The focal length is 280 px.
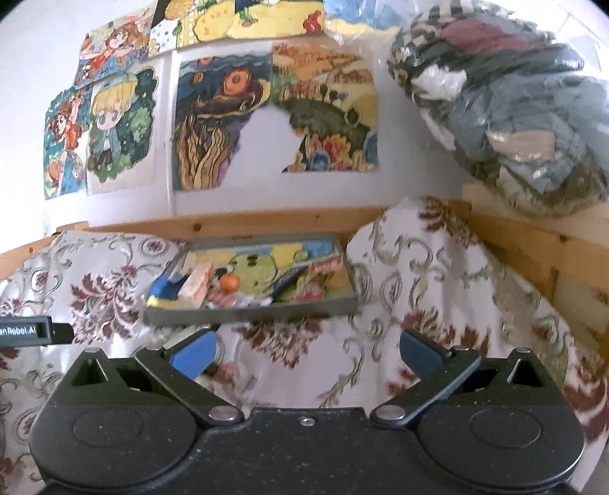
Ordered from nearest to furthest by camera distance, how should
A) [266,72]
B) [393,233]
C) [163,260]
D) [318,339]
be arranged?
[318,339] → [393,233] → [163,260] → [266,72]

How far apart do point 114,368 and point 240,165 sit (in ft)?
2.20

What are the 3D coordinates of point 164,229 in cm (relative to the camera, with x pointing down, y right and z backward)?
(-8.2, -35.0, -63.0)

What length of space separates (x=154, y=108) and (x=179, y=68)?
0.13 m

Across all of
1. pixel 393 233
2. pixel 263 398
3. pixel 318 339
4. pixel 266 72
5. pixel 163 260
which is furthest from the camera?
pixel 266 72

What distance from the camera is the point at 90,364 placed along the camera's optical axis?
0.215ft

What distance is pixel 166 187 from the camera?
66.8cm

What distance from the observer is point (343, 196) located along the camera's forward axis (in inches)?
27.41

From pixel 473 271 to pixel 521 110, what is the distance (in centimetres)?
26.3

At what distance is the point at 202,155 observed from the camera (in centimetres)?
65.4

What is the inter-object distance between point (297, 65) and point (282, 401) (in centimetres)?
73.2

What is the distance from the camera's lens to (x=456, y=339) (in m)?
0.29

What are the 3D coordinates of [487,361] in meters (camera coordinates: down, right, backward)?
(0.032, 0.058, -0.075)

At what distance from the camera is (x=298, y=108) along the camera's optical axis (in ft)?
2.08

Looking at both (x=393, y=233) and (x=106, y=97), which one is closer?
(x=393, y=233)

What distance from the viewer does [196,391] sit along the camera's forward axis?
64mm

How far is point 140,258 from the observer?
51.9 cm

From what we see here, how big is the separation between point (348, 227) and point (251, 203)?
249 mm

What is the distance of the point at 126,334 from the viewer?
1.355ft

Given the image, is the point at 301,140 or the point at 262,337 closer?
the point at 262,337

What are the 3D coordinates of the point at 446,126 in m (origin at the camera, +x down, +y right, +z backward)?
(-0.264, 0.269, -0.462)

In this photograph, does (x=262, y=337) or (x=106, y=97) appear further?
(x=106, y=97)

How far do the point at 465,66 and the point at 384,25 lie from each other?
0.41 meters
